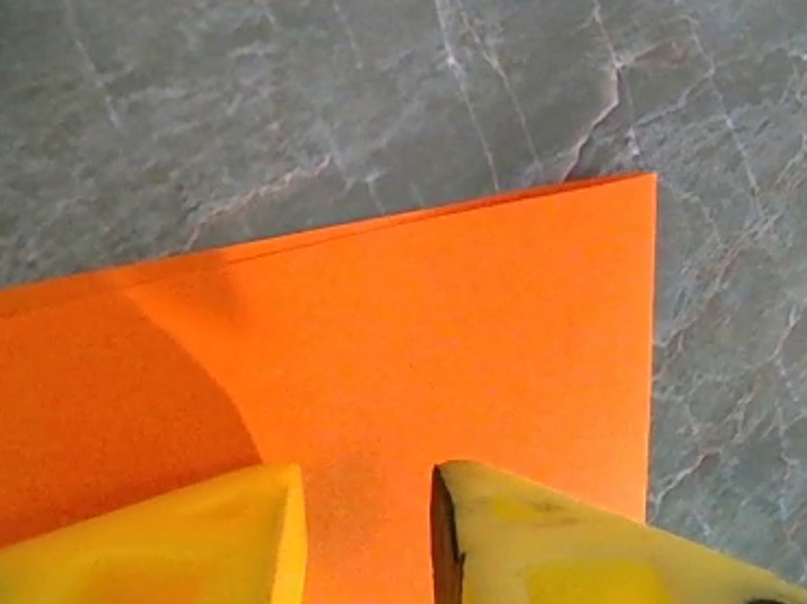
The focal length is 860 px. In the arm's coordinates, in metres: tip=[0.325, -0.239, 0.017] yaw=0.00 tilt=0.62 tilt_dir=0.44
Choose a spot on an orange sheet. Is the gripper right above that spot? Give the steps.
Orange sheet: pixel (387, 347)
Where the gripper would land: (346, 501)
Gap right in the image ≈ 0.006 m
Gap up in the image ≈ 0.017 m
Image right, in the arm's axes = (cos(yaw), sin(yaw)) = (cos(0.00), sin(0.00)) = (1.000, 0.000)
Image up, in the arm's axes = (-sin(yaw), cos(yaw)) = (0.000, 1.000)
Move = gap right × image right + gap up × image up = 0.006 × (1.000, 0.000) + 0.017 × (0.000, 1.000) = (0.006, 0.017) m
Target = tip + move = (0.325, -0.239) + (0.006, 0.017) = (0.331, -0.222) m
Distance to move = √(0.006² + 0.017²) = 0.018 m
Lined up (within 0.02 m)? 0.018 < 0.02, so yes
